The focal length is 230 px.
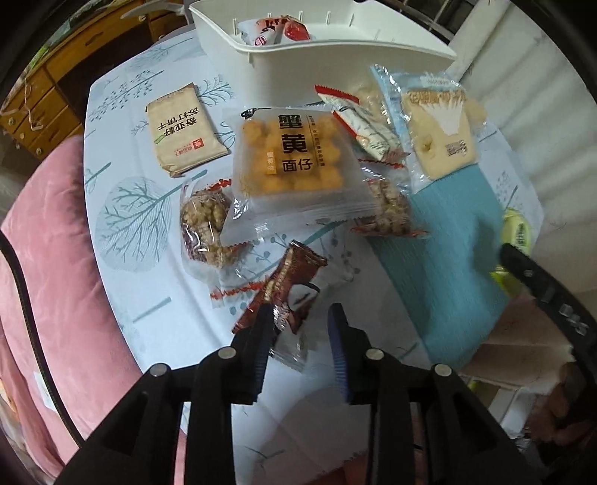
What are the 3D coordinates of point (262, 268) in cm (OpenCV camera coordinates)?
(-2.6, 1.2, 17.1)

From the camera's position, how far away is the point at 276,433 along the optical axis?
0.474ft

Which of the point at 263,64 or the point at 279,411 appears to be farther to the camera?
the point at 279,411

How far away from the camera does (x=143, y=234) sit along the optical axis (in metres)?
0.165

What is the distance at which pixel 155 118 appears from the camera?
17.5 centimetres

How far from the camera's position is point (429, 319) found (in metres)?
0.178

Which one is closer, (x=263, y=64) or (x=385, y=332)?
(x=263, y=64)

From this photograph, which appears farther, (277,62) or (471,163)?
(471,163)

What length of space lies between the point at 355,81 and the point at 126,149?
0.845ft

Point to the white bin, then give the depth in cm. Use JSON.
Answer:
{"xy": [328, 56], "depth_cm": 14.1}

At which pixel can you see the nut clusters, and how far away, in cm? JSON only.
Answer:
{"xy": [205, 228], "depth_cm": 14.2}

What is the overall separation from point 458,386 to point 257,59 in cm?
21.7

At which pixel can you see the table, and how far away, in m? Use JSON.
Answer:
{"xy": [123, 299], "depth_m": 0.152}

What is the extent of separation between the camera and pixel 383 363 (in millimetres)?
71

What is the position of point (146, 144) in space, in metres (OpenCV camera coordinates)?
(-0.157, -0.114, 0.182)

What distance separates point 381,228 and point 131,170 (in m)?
0.235

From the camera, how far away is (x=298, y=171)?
14.1 cm

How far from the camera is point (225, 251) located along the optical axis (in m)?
0.144

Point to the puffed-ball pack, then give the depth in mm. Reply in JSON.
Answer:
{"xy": [295, 157], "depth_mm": 143}

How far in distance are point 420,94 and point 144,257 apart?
0.298 m

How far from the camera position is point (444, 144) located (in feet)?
0.612

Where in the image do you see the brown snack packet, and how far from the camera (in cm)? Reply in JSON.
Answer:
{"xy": [287, 291], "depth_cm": 15.0}
